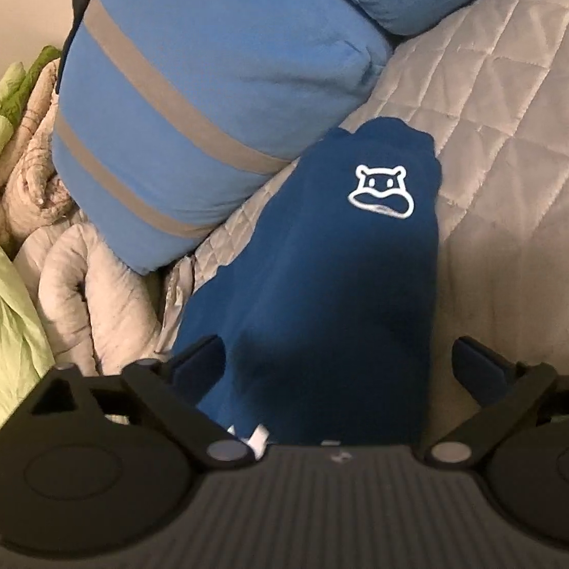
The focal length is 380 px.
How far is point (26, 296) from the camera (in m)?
0.477
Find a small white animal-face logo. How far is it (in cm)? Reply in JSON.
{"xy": [376, 190], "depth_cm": 17.4}
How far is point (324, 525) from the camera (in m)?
0.041
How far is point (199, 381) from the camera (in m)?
0.113
